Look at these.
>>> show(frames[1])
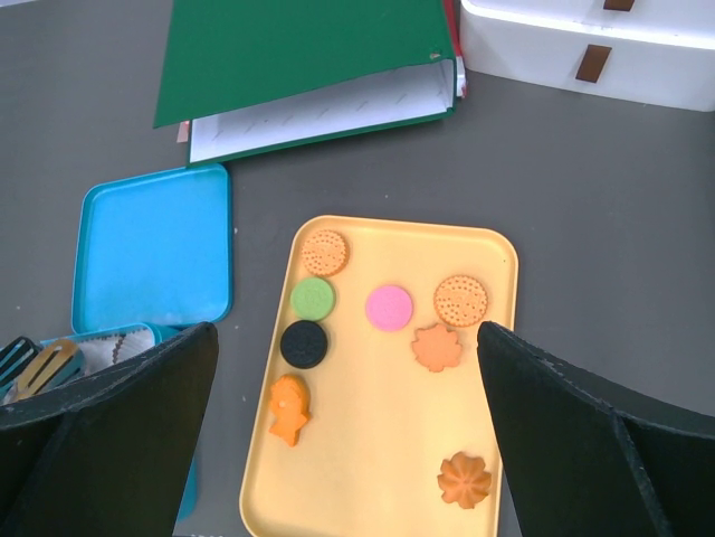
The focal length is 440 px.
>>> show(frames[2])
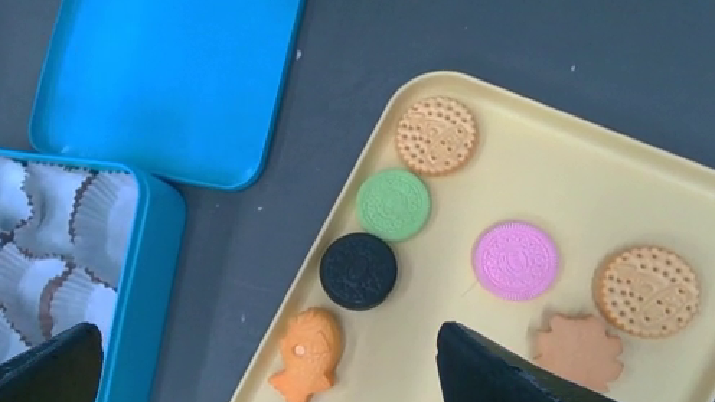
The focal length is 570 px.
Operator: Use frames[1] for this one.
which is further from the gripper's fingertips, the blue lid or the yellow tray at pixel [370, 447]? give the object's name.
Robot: The blue lid
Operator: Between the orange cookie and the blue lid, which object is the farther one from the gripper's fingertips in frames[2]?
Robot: The blue lid
